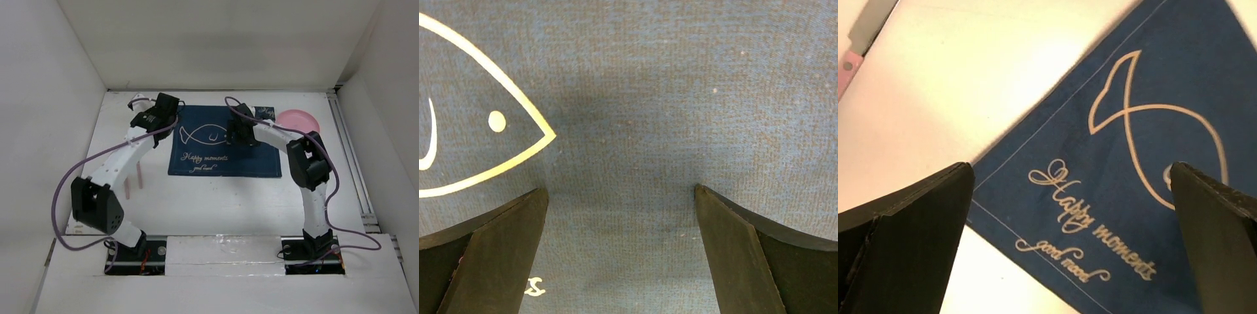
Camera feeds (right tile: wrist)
The distance separating the knife at pixel (870, 28) from the fingertips is 229 mm.
